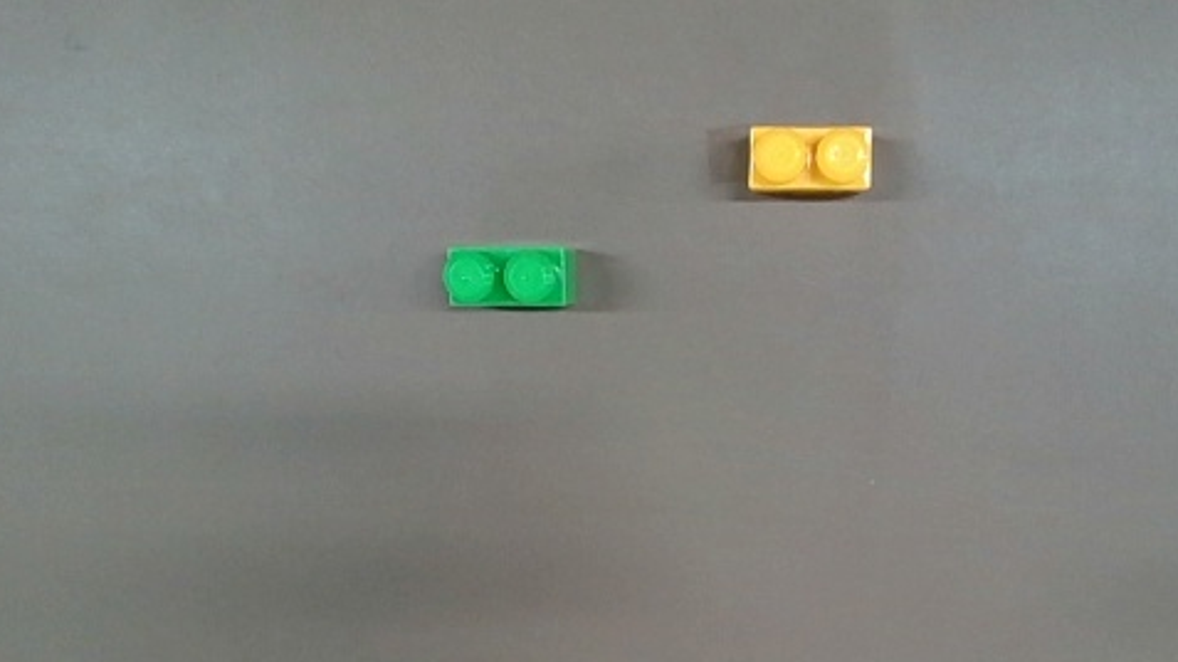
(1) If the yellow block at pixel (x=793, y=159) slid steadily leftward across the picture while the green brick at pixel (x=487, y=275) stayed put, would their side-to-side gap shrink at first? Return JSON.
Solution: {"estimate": "yes"}
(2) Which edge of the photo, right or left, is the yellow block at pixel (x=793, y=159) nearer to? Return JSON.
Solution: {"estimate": "right"}
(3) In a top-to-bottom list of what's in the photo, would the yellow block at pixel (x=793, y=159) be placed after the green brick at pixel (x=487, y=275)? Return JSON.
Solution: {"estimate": "no"}
